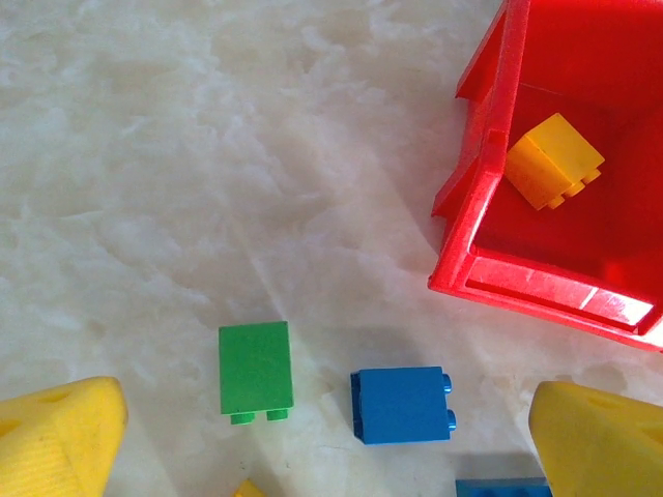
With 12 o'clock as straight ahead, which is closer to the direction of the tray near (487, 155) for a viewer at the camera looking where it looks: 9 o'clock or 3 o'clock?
3 o'clock

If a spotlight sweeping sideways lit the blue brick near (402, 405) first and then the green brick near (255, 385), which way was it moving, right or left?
left

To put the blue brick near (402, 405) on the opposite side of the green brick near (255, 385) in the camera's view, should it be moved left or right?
left

